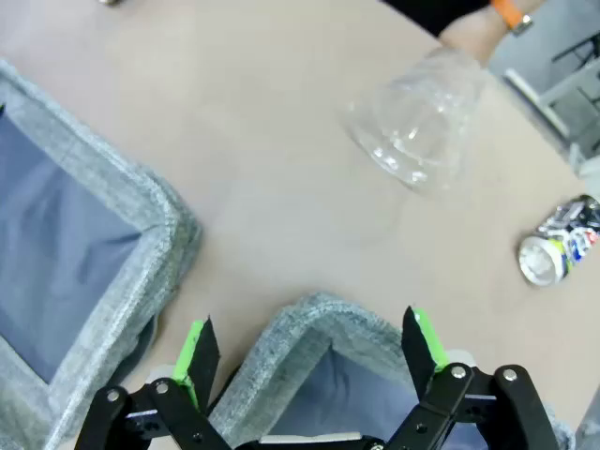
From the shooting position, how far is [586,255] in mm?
300

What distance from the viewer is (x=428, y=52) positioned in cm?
29.8

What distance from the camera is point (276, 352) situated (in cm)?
17.9

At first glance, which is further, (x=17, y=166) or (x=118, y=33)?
(x=118, y=33)

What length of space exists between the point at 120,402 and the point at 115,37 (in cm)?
31.7

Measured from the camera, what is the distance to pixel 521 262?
0.921ft

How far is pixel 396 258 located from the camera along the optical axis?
0.264 m

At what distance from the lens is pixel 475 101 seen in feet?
0.972

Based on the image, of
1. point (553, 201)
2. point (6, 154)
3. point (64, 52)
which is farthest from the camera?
point (553, 201)

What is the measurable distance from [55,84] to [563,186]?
1.779 feet

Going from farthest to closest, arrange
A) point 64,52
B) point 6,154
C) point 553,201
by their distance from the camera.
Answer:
point 553,201 → point 64,52 → point 6,154

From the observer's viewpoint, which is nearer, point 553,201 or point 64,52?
point 64,52

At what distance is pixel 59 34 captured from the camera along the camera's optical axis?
0.250m

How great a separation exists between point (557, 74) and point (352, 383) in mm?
1841

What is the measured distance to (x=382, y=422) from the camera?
0.781 feet

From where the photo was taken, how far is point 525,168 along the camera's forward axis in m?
0.296

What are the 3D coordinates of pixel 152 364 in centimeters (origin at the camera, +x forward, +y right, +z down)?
(22.7, -10.6, 9.5)

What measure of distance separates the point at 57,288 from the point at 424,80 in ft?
1.214

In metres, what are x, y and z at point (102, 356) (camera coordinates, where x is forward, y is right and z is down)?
(0.155, -0.103, 0.064)

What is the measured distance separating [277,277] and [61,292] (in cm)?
17.3

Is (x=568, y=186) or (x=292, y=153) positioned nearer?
(x=292, y=153)

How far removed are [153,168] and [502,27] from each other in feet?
1.473

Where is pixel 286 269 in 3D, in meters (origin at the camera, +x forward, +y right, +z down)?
(0.252, -0.007, 0.025)
